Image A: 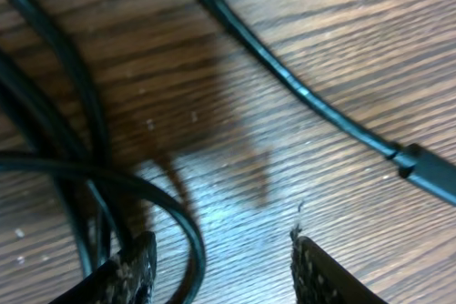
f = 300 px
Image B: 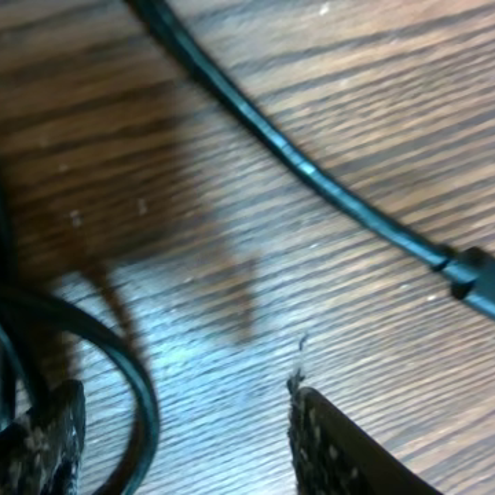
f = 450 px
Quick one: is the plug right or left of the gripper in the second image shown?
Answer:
right
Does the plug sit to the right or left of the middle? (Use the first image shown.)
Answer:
right
